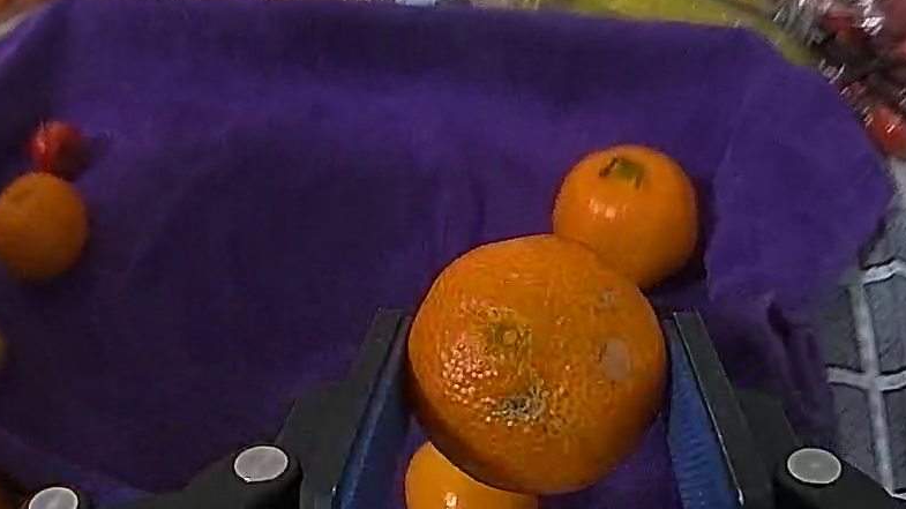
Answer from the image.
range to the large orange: 4 inches
